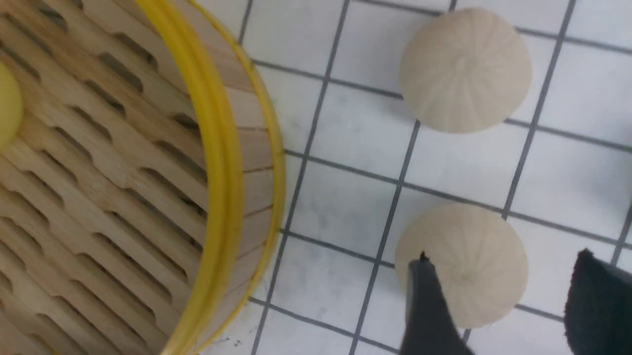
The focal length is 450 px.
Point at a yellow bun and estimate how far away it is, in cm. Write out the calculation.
Location: (466, 59)
Endpoints: (402, 92), (527, 50)
Apparent size = sqrt((527 - 402)**2 + (92 - 50)**2) = 132 px
True size ~ 4.9 cm
Depth = focal length * true size / apparent size = 450 * 4.9 / 132 = 16.7 cm
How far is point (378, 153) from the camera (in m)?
0.216
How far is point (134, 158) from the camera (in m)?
0.211
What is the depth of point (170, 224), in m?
0.216
